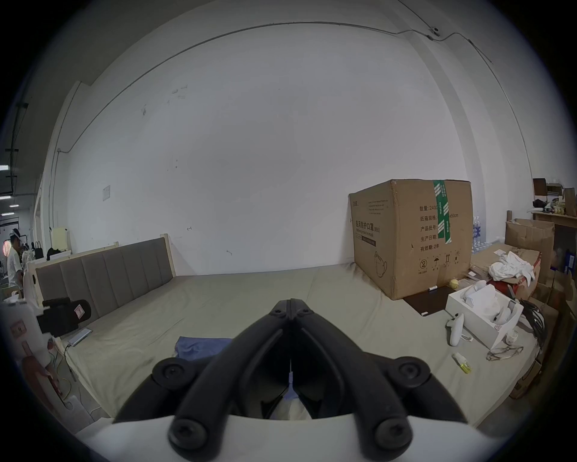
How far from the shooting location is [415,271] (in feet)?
1.892

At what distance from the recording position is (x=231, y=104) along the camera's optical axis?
3.652 feet

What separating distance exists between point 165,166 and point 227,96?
82.4cm

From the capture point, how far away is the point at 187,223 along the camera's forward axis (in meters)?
1.237

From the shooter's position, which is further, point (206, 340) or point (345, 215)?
point (345, 215)

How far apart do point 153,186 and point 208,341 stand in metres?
1.471

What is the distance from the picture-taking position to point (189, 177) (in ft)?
3.924

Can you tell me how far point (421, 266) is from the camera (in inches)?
22.50

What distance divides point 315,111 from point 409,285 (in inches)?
50.78

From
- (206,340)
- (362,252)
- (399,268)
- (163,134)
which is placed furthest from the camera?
(163,134)

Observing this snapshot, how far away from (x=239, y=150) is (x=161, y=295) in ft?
3.786

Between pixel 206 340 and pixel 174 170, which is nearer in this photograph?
pixel 206 340

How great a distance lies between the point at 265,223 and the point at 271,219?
0.055m

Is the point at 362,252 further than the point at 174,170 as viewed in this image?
No

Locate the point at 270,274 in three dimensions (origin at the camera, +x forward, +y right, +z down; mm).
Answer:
(1140, -124, 297)

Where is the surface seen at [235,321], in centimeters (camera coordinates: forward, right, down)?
(59.9, -21.2, 36.1)

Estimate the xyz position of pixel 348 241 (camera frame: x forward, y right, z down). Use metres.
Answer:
(1.188, 0.437, 0.071)

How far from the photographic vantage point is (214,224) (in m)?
1.226

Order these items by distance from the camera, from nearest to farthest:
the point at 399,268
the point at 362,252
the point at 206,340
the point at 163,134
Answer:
the point at 206,340, the point at 399,268, the point at 362,252, the point at 163,134

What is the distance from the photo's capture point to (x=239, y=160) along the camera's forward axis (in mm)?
1164

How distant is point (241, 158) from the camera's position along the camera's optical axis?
1.161 m

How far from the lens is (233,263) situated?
4.092ft

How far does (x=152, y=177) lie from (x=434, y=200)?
80.39 inches
